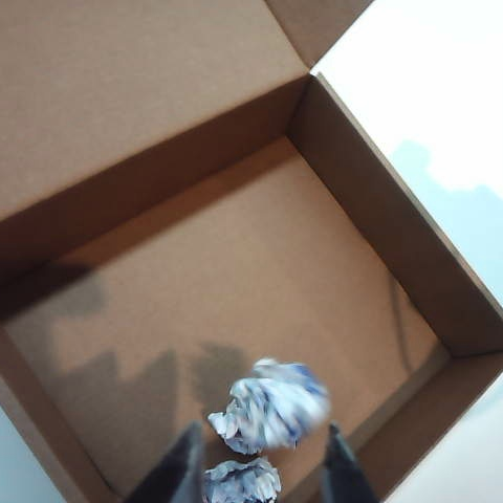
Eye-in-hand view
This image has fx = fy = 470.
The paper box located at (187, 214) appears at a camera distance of 277 millimeters.
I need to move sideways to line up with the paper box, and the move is 64 millimeters left.
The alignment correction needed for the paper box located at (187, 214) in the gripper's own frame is 64 millimeters left and 35 millimeters down.
